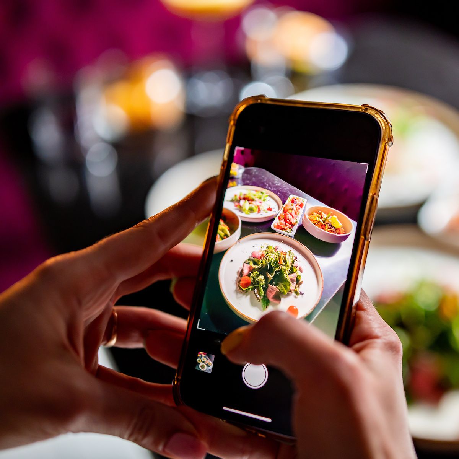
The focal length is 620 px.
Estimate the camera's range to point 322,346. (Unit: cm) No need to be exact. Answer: 22 cm
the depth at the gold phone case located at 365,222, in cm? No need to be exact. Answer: 27 cm
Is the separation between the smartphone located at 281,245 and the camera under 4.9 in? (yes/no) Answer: No
